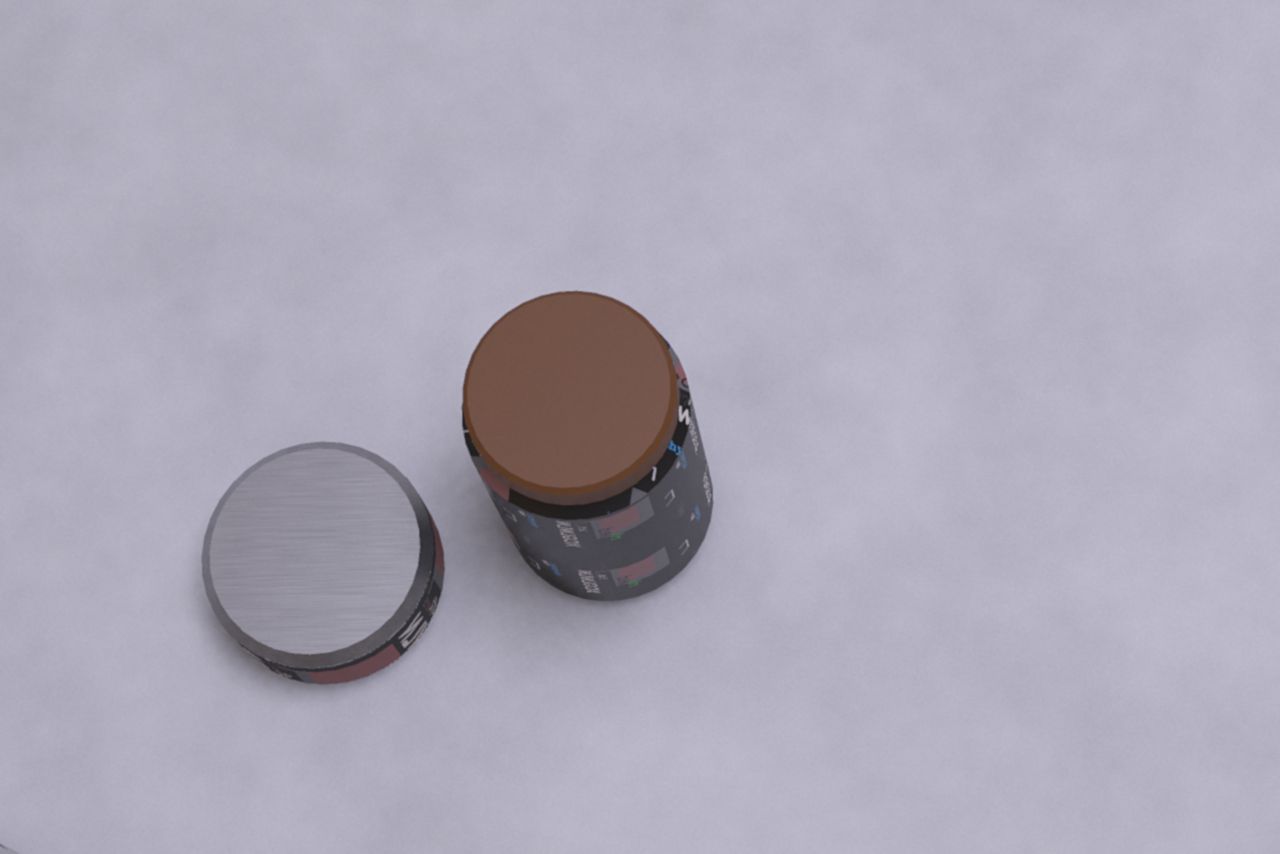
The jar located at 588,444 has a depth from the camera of 90 centimeters.
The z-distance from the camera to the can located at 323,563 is 100 centimeters.
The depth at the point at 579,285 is 106 centimeters.
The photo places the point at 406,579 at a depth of 99 centimeters.
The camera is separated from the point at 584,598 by 101 centimeters.
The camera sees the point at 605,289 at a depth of 106 centimeters.
